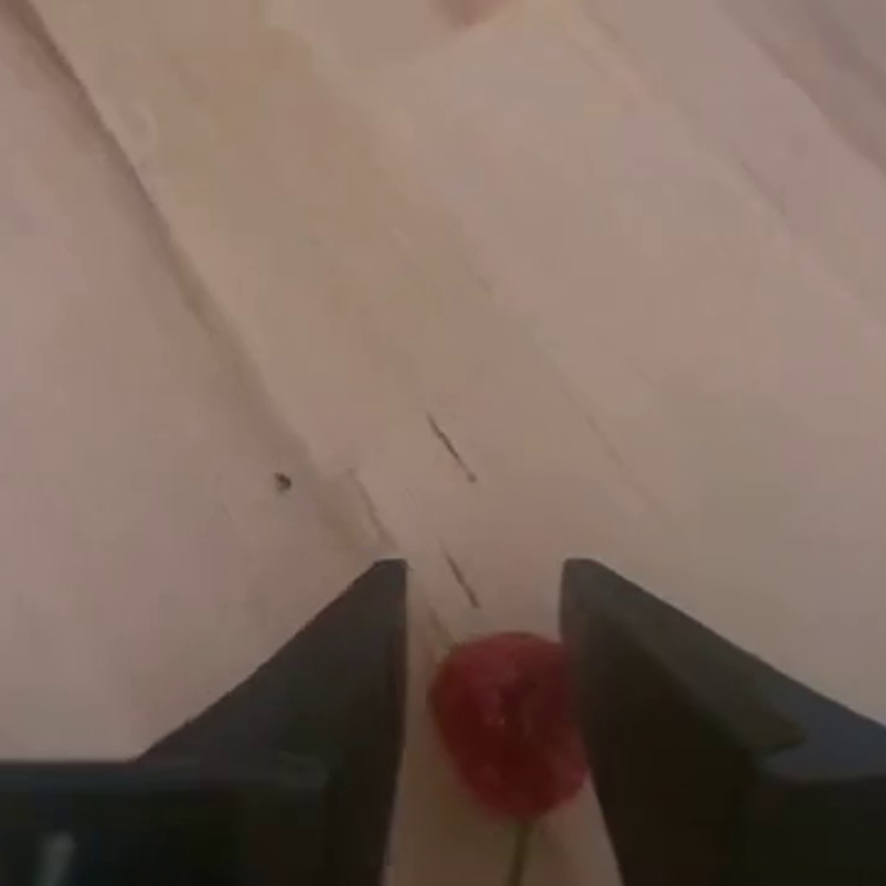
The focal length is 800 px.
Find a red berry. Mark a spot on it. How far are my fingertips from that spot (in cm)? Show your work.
Where the fingertips would meet: pixel (495, 582), depth ~ 10.9 cm
Red berry: pixel (500, 687), depth ~ 10.8 cm
Ahead = object depth - fingertip depth = 10.8 - 10.9 = -0.1 cm
Right of the fingertips ~ 0.1 cm
Down from the fingertips ~ 1.4 cm
Straight-line distance = sqrt(ahead**2 + right**2 + down**2) = sqrt((-0.1)**2 + 0.1**2 + 1.4**2) = 1.4 cm
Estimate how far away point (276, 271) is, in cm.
14.8
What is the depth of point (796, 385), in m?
0.133
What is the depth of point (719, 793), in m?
0.063
